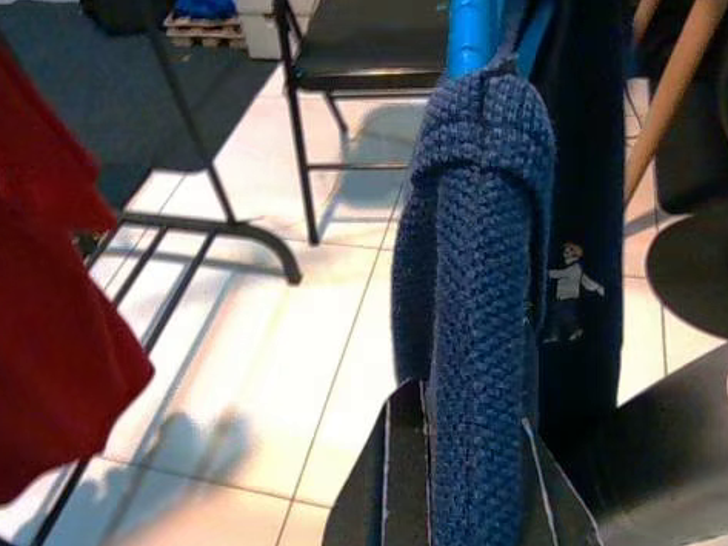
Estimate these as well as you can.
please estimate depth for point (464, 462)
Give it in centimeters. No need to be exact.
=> Maybe 7 centimeters.
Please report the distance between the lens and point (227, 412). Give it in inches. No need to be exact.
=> The depth is 41 inches.
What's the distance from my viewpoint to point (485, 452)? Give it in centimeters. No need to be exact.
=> Maybe 7 centimeters.
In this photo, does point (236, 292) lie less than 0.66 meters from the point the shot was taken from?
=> no
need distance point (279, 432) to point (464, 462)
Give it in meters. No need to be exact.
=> Approximately 0.98 meters.
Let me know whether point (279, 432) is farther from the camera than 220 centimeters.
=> no
